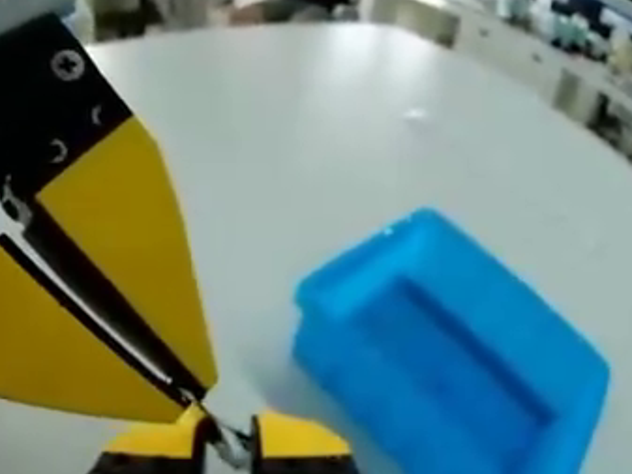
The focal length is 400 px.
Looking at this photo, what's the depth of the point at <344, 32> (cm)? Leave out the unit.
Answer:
84.5
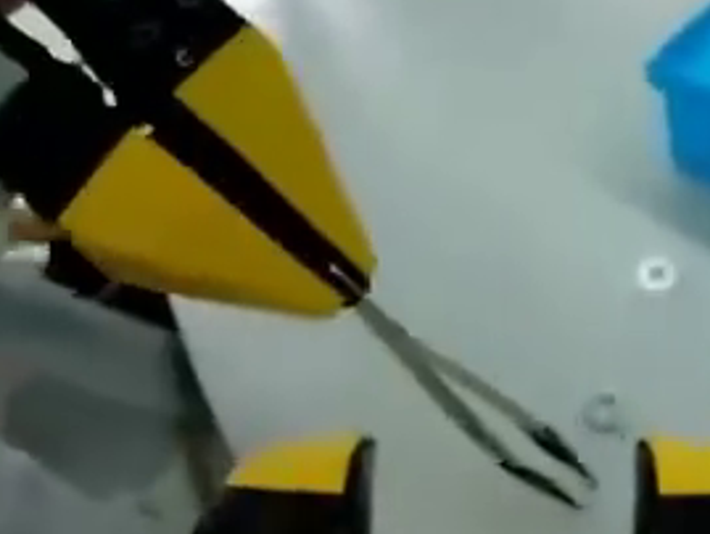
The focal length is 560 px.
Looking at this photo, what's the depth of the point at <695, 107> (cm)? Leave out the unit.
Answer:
17.6
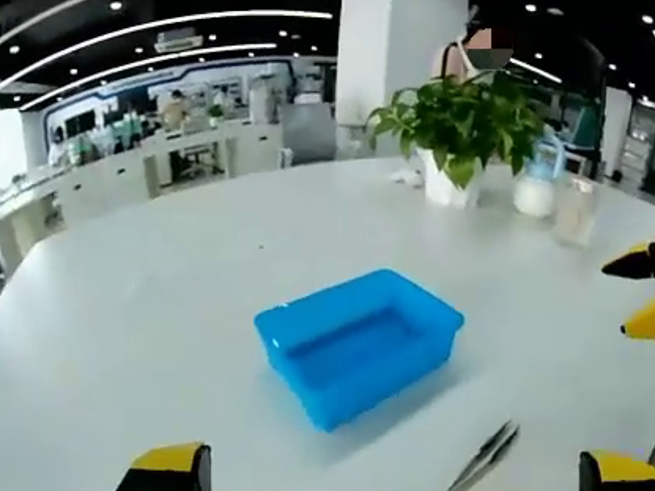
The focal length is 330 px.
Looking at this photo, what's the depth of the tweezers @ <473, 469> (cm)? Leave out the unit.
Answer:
19.7
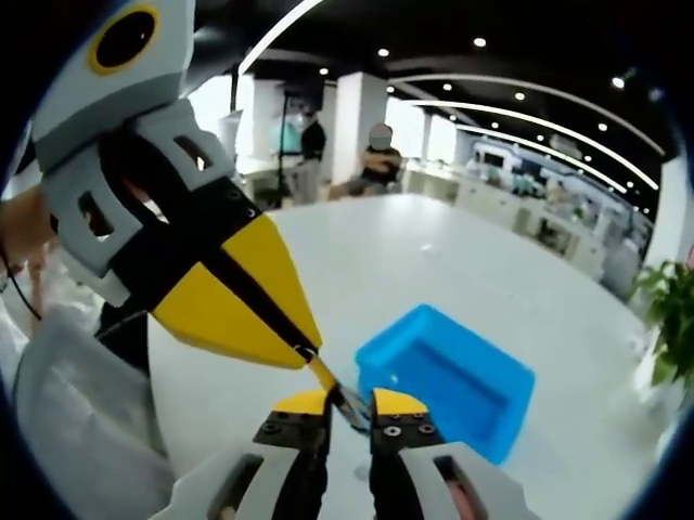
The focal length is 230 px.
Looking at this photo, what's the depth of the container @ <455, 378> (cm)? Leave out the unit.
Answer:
23.6
